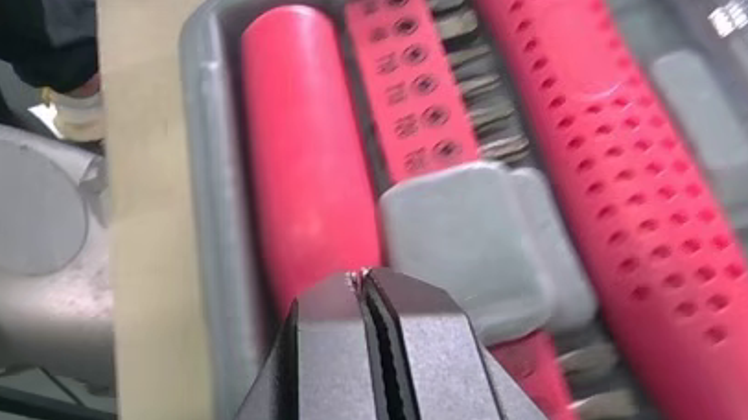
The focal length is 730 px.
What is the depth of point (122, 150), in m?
0.17
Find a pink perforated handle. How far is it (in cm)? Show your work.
Position in the image: (680, 297)
Edge pixels: (565, 218), (692, 158)
Span in the image = sqrt((692 - 565)^2 + (218 - 158)^2) = 140 px
Real span ≈ 2.2 cm
Distance = focal length * real span / span in the image = 730 * 2.2 / 140 = 11.5 cm
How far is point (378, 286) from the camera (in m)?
0.09
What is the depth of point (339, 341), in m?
0.07
